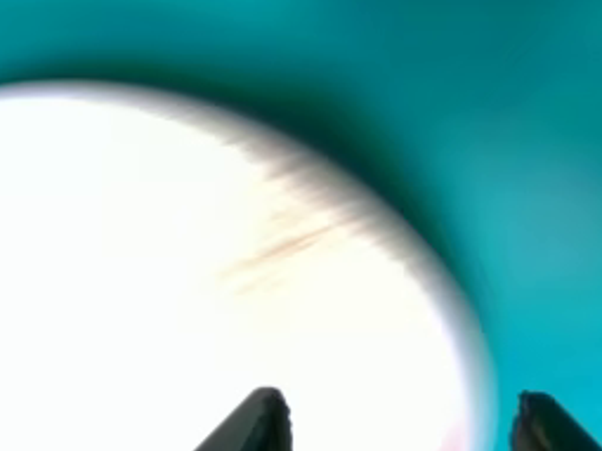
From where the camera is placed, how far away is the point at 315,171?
0.194m

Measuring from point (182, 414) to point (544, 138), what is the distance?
13.6 cm

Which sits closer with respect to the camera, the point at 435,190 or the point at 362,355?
the point at 435,190

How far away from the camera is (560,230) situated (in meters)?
0.190

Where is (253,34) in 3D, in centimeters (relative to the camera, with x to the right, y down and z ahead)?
(-1.1, -4.5, 17.9)

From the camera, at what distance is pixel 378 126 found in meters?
0.185

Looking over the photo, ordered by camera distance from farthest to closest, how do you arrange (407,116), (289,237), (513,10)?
1. (289,237)
2. (407,116)
3. (513,10)

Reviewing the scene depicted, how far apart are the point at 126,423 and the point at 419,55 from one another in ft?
0.484

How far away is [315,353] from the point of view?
0.720ft

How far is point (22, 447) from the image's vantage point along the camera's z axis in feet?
0.867

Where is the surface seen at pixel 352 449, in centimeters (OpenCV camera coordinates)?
(1.6, 6.6, 23.4)

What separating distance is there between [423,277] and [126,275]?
81mm

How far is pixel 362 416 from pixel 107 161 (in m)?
0.102

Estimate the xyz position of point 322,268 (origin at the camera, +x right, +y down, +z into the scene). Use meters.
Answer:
(0.006, 0.011, 0.205)

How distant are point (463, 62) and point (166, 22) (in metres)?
0.071

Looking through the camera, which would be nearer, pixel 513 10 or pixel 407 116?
pixel 513 10

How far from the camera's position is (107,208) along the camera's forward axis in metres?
0.210

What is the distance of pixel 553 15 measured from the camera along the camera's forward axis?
160 millimetres

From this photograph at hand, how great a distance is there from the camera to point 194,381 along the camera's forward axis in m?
0.233

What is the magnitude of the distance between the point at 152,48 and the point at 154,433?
12.2 cm

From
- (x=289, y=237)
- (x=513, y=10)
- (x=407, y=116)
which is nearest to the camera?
(x=513, y=10)

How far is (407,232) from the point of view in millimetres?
200

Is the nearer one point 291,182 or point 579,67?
point 579,67
